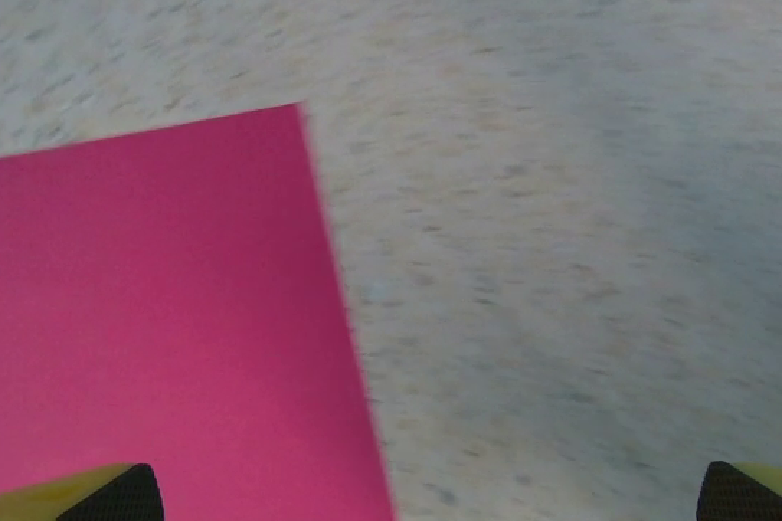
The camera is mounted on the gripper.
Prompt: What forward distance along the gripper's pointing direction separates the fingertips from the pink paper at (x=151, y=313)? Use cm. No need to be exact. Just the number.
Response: 9

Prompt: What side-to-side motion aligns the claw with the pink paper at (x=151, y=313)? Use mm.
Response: 91 left

